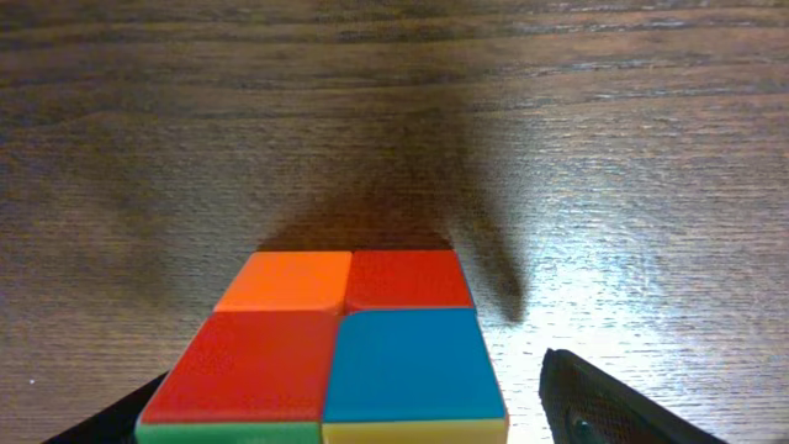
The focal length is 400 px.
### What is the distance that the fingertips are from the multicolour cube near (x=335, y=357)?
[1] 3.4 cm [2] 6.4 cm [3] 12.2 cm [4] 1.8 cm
[1] 3.4 cm

